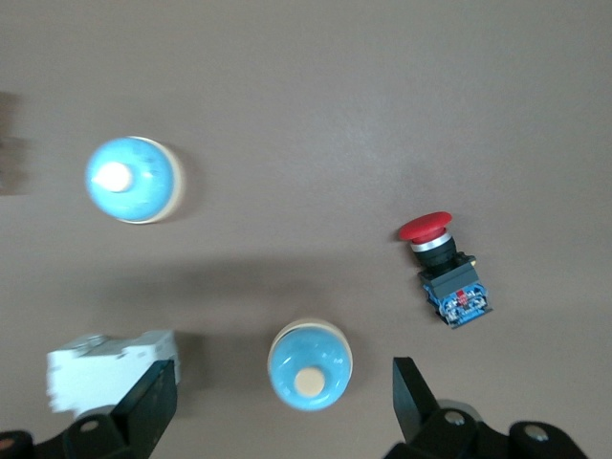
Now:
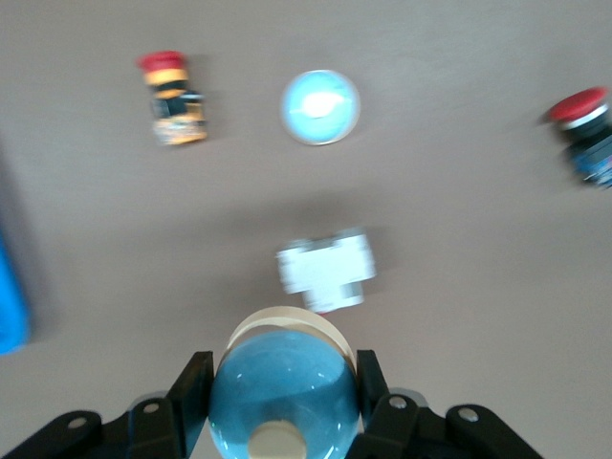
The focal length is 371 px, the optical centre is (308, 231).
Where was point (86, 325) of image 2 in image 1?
out of view
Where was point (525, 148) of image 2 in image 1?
[374, 266]
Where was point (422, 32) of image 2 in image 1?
[268, 117]
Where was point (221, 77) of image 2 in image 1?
[29, 124]
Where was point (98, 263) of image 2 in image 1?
out of view
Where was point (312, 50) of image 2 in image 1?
[142, 113]
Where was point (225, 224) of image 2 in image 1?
[2, 301]
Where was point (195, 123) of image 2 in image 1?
out of view
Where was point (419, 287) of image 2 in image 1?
[238, 417]
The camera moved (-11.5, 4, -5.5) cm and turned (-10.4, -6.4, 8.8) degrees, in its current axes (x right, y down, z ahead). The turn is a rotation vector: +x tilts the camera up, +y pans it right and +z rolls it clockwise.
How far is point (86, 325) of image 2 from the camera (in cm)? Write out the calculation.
In image 1: out of view, so can't triangulate
Estimated depth ≈ 42.1 cm
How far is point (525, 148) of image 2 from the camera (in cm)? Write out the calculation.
In image 1: (374, 266)
Lens distortion: small
Without the rotation = (374, 266) rotated by (10.4, 6.4, -8.8) degrees = (417, 185)
Parallax in x = 417 - 525 = -108 px
Pixels from centre = 417 - 308 = 109 px
Depth = (focal length · move right - pixels from centre · move ahead) / parallax = (371 · (-11.5) - 109 · (-5.5)) / (-108) = (-4266.5 - (-599.5)) / (-108) = -3667 / (-108) = 34.0 cm
